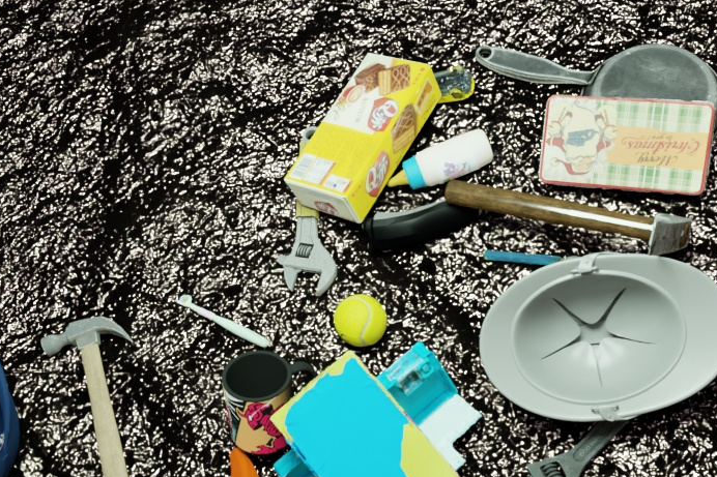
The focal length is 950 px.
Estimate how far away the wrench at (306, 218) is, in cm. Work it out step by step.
Opposite edges: (302, 132), (325, 292)
Physical size across the view ≈ 22.5 cm
Size in pixels = √((325 − 302)² + (292 − 132)²) = 162 px
Depth = focal length × physical size / size in pixels = 950 × 22.5 / 162 = 131.9 cm
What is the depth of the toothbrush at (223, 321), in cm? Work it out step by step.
Opposite edges: (178, 297), (270, 346)
Physical size across the view ≈ 13.9 cm
Size in pixels = √((270 − 178)² + (346 − 297)²) = 104 px
Depth = focal length × physical size / size in pixels = 950 × 13.9 / 104 = 127.0 cm
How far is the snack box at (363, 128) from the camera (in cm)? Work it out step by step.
Opposite edges: (409, 60), (314, 210)
Physical size across the view ≈ 24.1 cm
Size in pixels = √((409 − 314)² + (210 − 60)²) = 178 px
Depth = focal length × physical size / size in pixels = 950 × 24.1 / 178 = 128.6 cm
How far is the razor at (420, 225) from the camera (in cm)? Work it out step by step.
Opposite edges: (365, 236), (478, 212)
Physical size across the view ≈ 15.1 cm
Size in pixels = √((478 − 365)² + (236 − 212)²) = 116 px
Depth = focal length × physical size / size in pixels = 950 × 15.1 / 116 = 123.7 cm
